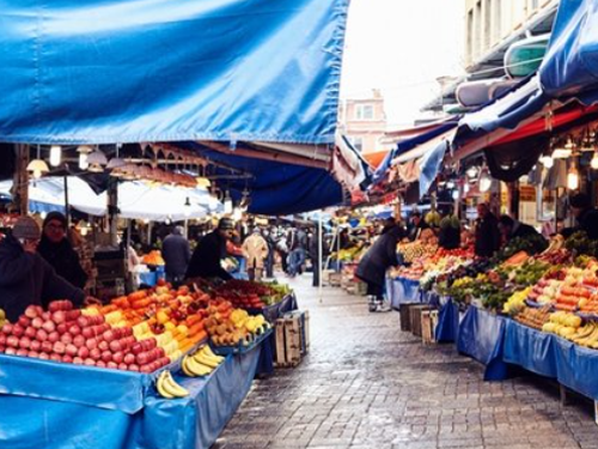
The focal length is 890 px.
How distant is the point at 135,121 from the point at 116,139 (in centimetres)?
16

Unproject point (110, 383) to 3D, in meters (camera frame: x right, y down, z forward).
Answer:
(-1.29, 1.09, 6.09)

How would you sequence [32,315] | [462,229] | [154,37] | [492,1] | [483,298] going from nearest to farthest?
[154,37] → [32,315] → [483,298] → [462,229] → [492,1]

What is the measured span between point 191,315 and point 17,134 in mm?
3784

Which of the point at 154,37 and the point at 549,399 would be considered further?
the point at 549,399

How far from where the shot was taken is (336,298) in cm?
2552

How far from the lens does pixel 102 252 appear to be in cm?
1400

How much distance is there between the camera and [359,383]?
35.9ft

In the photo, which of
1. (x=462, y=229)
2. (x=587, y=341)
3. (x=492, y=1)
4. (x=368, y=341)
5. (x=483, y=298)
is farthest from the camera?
(x=492, y=1)

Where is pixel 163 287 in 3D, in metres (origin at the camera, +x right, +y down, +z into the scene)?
(-1.53, 0.72, 10.04)

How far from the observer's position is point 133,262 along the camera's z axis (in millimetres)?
18955

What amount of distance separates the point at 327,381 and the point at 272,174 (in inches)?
186

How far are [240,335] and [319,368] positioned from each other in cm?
361

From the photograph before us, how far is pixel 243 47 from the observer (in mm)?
5356

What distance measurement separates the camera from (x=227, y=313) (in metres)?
9.69

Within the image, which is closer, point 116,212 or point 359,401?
point 359,401

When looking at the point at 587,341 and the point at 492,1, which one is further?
the point at 492,1

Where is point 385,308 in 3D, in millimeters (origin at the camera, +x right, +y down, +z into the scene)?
(2082, 2012, 21505)

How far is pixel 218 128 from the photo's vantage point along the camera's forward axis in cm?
527

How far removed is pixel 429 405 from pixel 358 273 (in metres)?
10.1

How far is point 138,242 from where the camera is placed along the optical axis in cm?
2862

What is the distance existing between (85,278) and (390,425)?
4162mm

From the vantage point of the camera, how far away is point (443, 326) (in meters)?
14.3
